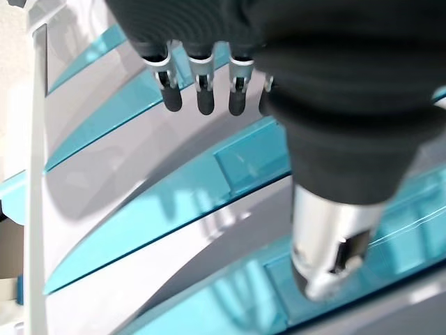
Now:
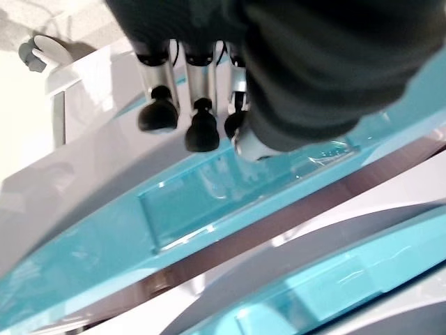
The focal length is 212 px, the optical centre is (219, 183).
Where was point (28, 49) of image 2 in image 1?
out of view
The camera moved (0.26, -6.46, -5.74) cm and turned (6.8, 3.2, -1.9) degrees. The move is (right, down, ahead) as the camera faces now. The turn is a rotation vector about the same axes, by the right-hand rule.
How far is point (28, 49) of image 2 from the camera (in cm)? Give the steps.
Same point in image 1: out of view, so can't triangulate
Depth by eye ≈ 53.3 cm
